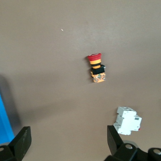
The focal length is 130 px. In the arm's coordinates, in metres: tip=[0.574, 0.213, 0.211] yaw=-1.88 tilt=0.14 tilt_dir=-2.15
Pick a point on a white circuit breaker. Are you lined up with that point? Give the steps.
White circuit breaker: at (128, 120)
Spot straight below the gripper: (62, 90)
Error right in the picture ≈ 0.190 m
Error up in the picture ≈ -0.093 m
Picture right, in the arm's axes = (cos(yaw), sin(yaw)) = (cos(-1.88), sin(-1.88)) = (-0.304, -0.953)
Picture up, in the arm's axes = (-sin(yaw), cos(yaw)) = (0.953, -0.304)
Move = error right × picture right + error up × picture up = 0.190 × (-0.304, -0.953) + (-0.093) × (0.953, -0.304) = (-0.146, -0.153) m
New position = tip + move = (0.574, 0.213) + (-0.146, -0.153) = (0.428, 0.060) m
Distance to move = √((-0.146)² + (-0.153)²) = 0.211 m
Lined up (within 0.02 m)? 0.211 ≥ 0.02, so no
